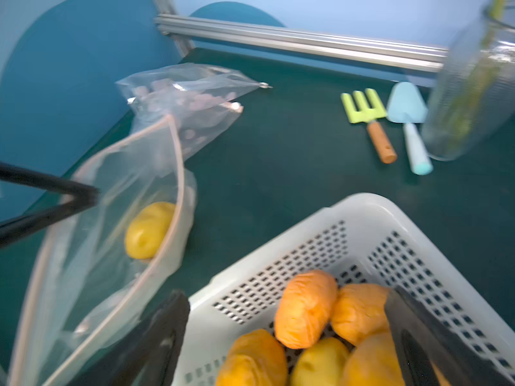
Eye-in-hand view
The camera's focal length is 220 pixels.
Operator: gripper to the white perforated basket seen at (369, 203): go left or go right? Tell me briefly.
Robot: Should be right.
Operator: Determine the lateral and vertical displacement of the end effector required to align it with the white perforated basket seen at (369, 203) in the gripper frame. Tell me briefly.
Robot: It's 9 cm to the right and 4 cm down.
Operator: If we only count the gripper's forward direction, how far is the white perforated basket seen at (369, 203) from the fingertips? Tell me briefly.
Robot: 14 cm.
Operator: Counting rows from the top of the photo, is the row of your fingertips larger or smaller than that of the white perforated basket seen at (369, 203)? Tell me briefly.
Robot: The row number is larger for the fingertips.
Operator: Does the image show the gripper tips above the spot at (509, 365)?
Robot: Yes.
